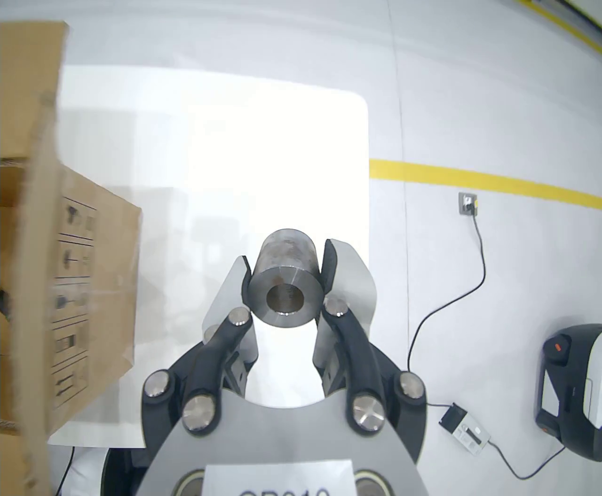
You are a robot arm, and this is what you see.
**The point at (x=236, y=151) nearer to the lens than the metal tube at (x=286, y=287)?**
no

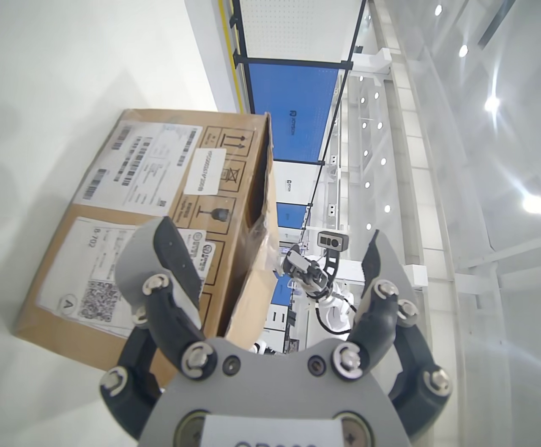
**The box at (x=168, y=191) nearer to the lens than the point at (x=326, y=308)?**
yes

